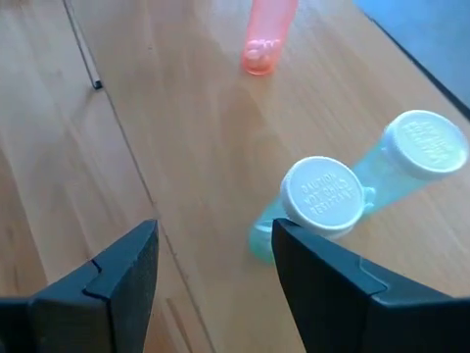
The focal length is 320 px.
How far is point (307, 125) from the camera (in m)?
0.186
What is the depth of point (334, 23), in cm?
22.4
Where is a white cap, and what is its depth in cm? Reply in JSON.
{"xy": [322, 196], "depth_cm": 10.3}
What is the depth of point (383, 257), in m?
0.155
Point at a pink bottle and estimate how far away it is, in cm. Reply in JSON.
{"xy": [272, 16], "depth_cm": 16.7}
